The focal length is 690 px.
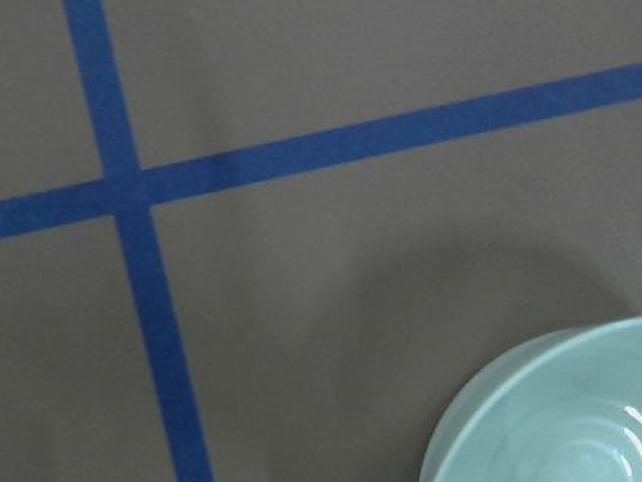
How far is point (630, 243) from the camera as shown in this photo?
0.192 m

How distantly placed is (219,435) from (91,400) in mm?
34

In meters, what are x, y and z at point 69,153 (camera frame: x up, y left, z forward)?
(0.022, 0.064, 0.177)

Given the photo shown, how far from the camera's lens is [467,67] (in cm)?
18.6

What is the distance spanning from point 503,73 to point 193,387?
11.7 centimetres

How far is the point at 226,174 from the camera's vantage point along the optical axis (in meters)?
0.180

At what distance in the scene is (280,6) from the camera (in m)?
0.181

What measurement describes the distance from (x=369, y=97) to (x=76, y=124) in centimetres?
7.5

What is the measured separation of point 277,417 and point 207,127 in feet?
0.256

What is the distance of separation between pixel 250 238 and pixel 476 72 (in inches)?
2.94

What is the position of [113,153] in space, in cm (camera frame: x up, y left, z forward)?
(2.2, 5.3, 17.9)

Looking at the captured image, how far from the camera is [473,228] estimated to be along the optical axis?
0.186 m

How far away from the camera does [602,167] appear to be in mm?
191

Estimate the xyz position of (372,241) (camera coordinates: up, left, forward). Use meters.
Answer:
(0.000, -0.014, 0.182)

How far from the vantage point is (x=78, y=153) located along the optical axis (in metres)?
0.177

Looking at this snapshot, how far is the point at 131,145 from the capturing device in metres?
0.180

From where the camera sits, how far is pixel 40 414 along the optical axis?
179mm

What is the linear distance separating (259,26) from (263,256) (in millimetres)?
59
